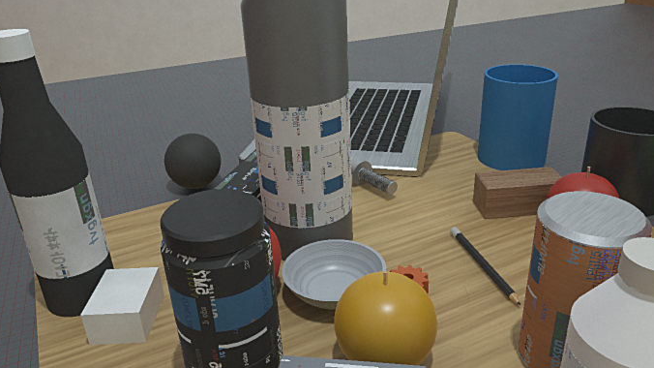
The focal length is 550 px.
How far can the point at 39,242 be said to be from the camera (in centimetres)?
43.7

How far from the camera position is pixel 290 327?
0.45 meters

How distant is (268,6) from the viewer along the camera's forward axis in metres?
0.42

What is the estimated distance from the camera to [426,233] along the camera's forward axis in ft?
1.84

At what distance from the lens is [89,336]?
1.428ft

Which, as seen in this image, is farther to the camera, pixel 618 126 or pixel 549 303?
pixel 618 126

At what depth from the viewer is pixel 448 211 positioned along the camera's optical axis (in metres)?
0.60

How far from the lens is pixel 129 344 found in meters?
0.44

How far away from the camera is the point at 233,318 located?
1.145 ft

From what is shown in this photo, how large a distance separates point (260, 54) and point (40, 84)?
16.5 centimetres

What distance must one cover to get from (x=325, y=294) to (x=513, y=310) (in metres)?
0.15

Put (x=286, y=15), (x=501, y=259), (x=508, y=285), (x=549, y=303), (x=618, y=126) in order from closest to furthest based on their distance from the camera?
(x=549, y=303)
(x=286, y=15)
(x=508, y=285)
(x=501, y=259)
(x=618, y=126)

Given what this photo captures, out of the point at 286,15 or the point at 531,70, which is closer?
the point at 286,15

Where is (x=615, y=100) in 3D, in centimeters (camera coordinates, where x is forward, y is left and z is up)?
(89.3, -46.5, 13.5)

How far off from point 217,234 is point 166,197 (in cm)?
35.7

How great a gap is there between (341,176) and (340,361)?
0.20m

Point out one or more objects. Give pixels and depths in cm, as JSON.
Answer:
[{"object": "bottle", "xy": [46, 179], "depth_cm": 41.6}, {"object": "block", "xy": [123, 306], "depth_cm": 43.3}, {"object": "mug", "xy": [516, 116], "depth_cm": 64.7}]

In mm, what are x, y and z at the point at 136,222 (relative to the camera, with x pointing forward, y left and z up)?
(609, 209, -42)
